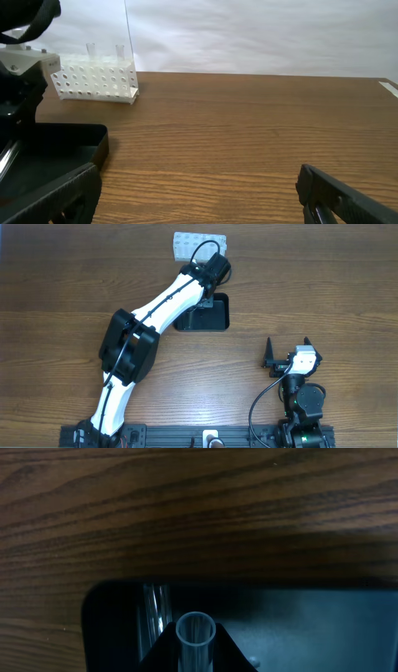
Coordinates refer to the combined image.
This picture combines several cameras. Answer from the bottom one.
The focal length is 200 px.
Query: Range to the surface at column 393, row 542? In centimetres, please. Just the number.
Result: 11.5
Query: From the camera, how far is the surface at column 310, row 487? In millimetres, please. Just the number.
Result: 118
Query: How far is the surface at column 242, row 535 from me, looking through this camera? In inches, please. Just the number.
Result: 5.0
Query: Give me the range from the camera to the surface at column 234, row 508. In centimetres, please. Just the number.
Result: 12.6
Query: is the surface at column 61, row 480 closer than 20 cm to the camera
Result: Yes
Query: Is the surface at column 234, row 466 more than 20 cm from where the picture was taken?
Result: No
